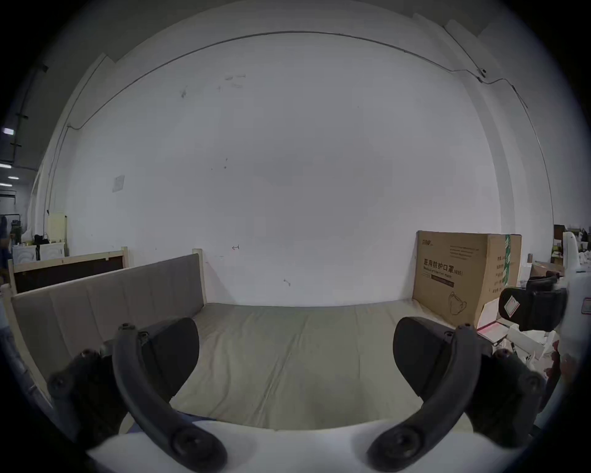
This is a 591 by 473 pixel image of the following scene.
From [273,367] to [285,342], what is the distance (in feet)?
0.561

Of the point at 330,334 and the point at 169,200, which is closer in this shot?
the point at 330,334

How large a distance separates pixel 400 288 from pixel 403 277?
0.274 ft

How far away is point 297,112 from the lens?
1.043 m

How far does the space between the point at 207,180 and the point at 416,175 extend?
1.510 m

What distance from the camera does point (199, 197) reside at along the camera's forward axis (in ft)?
3.557

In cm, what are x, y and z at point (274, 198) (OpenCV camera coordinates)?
(-13.4, -24.6, 107.5)

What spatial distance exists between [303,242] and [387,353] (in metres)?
0.766

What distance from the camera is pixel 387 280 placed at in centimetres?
108.5

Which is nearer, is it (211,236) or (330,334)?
(330,334)

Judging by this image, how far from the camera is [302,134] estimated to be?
105.1 centimetres

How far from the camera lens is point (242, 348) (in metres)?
0.621

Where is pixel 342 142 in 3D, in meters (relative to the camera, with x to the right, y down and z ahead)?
(0.313, -0.642, 1.048)

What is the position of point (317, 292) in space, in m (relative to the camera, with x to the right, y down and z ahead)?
(0.142, 0.359, 1.093)

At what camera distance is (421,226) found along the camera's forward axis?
3.489ft

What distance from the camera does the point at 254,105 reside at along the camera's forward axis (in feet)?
3.428

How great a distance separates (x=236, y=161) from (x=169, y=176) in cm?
58.1

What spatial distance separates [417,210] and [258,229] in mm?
1120

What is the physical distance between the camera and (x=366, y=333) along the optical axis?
2.359 feet

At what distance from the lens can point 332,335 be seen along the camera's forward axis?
726 millimetres
